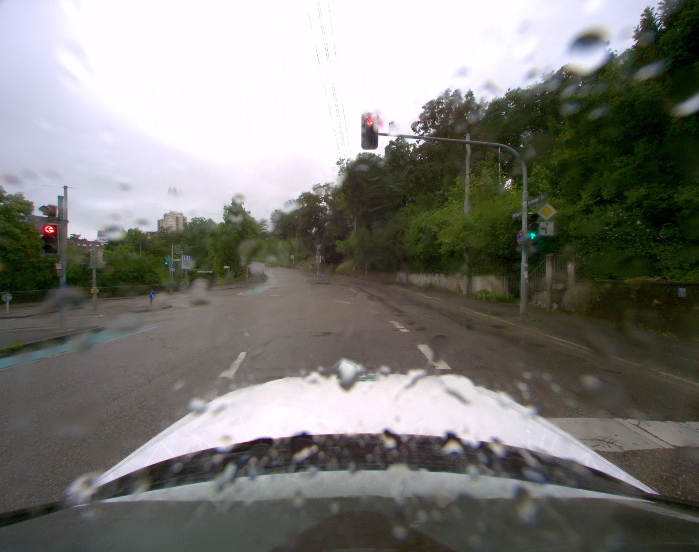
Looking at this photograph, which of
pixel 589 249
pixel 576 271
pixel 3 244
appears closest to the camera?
pixel 589 249

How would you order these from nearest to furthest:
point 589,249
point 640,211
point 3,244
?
point 640,211, point 589,249, point 3,244

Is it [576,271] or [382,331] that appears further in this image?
[576,271]

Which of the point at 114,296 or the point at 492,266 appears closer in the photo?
the point at 492,266

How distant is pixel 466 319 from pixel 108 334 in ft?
36.0

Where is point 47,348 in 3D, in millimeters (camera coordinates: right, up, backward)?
(-7311, -1744, -6228)

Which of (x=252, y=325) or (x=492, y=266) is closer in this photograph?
(x=252, y=325)

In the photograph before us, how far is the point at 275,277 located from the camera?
39490 millimetres

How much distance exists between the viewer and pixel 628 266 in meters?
6.95

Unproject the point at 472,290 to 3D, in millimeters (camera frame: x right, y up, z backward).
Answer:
(6800, -906, -15056)

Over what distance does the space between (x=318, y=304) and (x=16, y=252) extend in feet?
85.7

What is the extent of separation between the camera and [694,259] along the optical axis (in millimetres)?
5823

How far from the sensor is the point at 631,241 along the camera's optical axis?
686cm

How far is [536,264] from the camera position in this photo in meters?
11.8

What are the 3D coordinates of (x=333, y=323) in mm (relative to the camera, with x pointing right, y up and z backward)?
(-637, -1494, -8070)

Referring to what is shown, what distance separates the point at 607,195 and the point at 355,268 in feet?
117

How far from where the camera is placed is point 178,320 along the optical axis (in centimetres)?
958

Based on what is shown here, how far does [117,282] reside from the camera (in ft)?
75.8

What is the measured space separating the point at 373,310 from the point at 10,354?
9.79 meters

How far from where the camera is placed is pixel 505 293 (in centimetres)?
1194

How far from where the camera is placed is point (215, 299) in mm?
17157

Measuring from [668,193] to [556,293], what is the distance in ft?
12.7

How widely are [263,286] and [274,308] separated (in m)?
16.9
